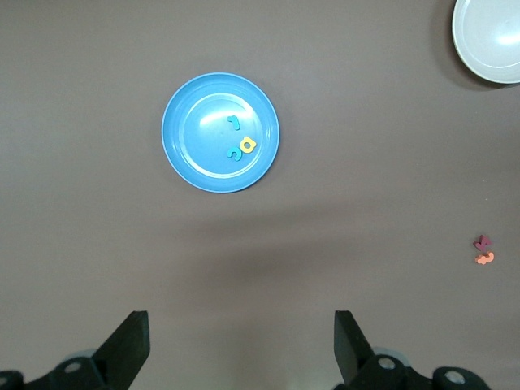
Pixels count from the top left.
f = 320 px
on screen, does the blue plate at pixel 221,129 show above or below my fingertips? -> above
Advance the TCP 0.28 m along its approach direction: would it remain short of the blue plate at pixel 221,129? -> yes
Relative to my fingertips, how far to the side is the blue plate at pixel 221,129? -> left 0.061 m
